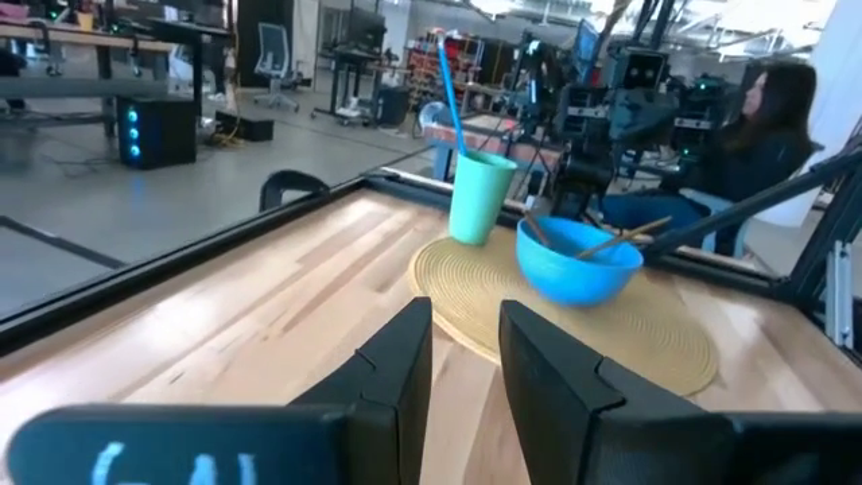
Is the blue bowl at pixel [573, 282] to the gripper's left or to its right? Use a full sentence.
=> Compared with the jaws, the blue bowl at pixel [573, 282] is off to the right.
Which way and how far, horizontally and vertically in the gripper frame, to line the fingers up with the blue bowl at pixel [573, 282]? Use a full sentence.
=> In the gripper frame, pointing the fingers straight at the blue bowl at pixel [573, 282] calls for a shift of 0.143 m to the right and 0.148 m down.
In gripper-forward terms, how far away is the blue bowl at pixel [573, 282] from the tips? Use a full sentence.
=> Counting only the direction the gripper points, the blue bowl at pixel [573, 282] is ahead of the jaw tips by 0.348 m.
